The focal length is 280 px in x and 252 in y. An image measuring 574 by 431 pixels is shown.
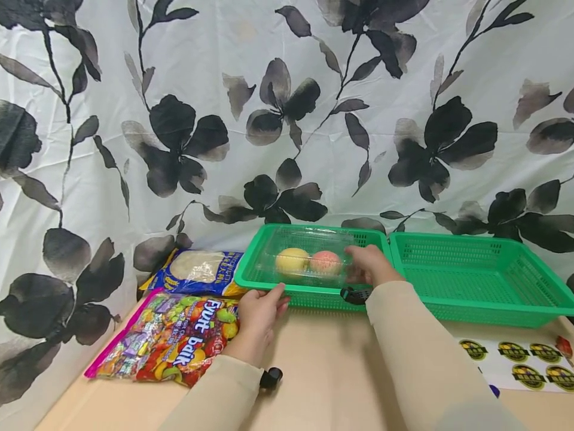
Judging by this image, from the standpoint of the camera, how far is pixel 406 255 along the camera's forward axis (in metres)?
0.76

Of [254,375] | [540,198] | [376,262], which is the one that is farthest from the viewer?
[540,198]

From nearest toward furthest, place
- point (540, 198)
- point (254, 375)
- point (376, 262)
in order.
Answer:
point (254, 375), point (376, 262), point (540, 198)

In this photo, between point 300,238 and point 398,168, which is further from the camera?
point 300,238

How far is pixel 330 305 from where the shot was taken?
0.61 m

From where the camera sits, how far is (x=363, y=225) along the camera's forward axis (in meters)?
0.76

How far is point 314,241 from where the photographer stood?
0.79m

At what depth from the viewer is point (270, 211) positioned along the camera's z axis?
77.5 centimetres

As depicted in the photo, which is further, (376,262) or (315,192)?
(315,192)

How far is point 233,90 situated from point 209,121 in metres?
0.09

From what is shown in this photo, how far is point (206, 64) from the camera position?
22.23 inches

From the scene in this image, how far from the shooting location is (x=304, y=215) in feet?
2.54

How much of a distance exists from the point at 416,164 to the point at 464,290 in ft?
1.25

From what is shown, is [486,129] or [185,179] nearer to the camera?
[486,129]

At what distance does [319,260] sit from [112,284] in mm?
424

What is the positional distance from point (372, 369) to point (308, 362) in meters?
0.12

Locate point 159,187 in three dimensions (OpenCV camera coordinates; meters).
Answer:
(-0.282, -0.070, 0.649)

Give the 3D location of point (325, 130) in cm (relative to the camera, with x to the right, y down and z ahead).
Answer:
(8.7, -21.2, 62.2)

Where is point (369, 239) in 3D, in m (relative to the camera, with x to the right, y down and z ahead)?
(0.228, 0.074, 0.754)

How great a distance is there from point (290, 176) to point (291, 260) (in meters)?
0.24

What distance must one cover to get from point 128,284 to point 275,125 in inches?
19.90

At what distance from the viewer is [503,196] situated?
0.63 m

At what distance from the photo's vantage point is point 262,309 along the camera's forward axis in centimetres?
50.9
